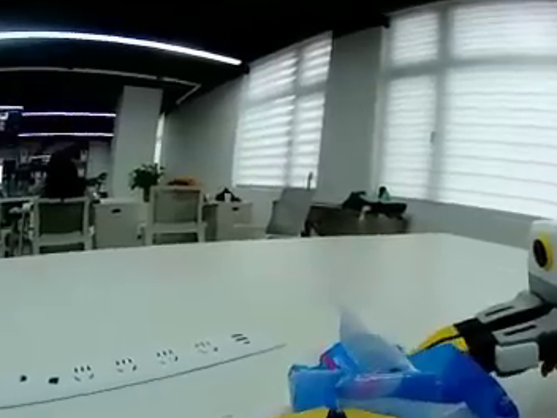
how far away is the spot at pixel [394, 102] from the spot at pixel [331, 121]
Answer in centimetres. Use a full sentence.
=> As the crow flies, the spot at pixel [331, 121] to the spot at pixel [394, 102] is 72.0 cm.
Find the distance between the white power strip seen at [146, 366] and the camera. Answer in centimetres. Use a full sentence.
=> Along the camera's viewing axis, the white power strip seen at [146, 366] is 26.7 cm out.
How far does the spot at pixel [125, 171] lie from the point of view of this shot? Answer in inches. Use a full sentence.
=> The spot at pixel [125, 171] sits 193.3 in from the camera.
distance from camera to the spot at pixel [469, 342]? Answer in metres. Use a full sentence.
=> The camera sees the spot at pixel [469, 342] at a depth of 0.210 m.
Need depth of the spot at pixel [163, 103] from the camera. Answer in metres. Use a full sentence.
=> The spot at pixel [163, 103] appears at a camera distance of 5.547 m.
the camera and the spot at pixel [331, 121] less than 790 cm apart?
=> yes
